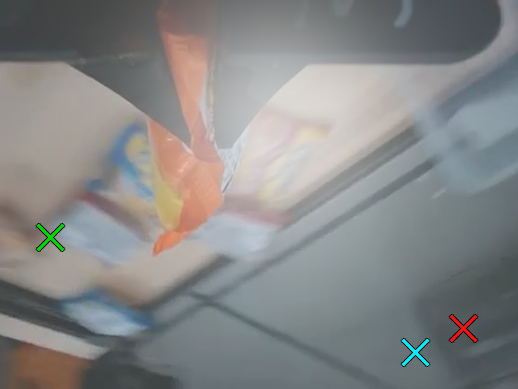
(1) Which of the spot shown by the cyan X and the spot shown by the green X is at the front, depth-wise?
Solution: spot shown by the green X
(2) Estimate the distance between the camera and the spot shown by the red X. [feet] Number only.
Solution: 8.2
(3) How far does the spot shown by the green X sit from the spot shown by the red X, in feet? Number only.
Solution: 9.1
